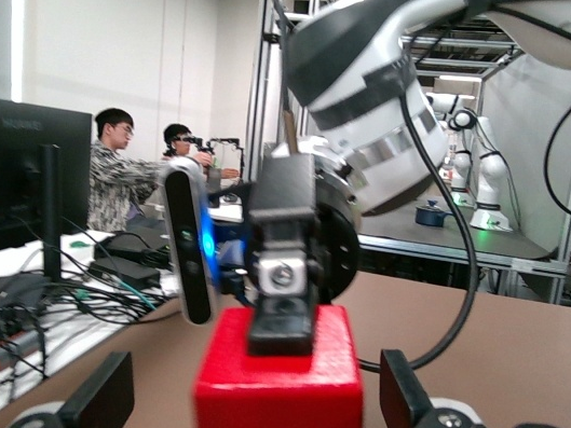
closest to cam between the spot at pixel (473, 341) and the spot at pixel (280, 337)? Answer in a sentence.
Weighing the spot at pixel (473, 341) against the spot at pixel (280, 337) for camera distance, the nearer is the spot at pixel (280, 337).
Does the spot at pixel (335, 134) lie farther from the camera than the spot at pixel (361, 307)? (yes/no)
no
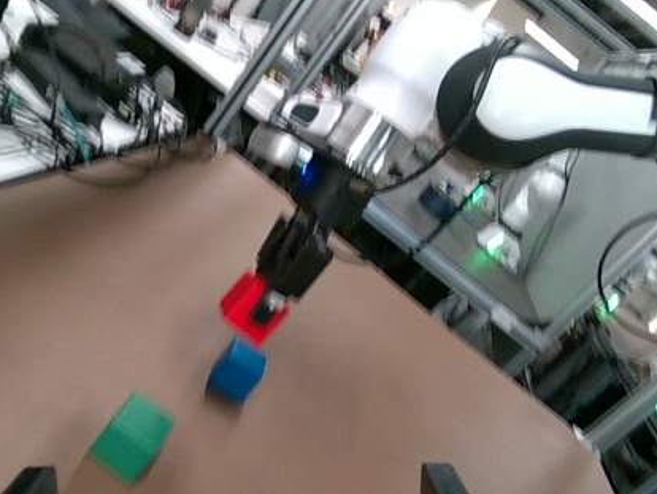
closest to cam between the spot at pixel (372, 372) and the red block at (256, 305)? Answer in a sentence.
Weighing the spot at pixel (372, 372) against the red block at (256, 305) for camera distance, the nearer is the red block at (256, 305).
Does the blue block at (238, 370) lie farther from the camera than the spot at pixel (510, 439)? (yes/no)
no
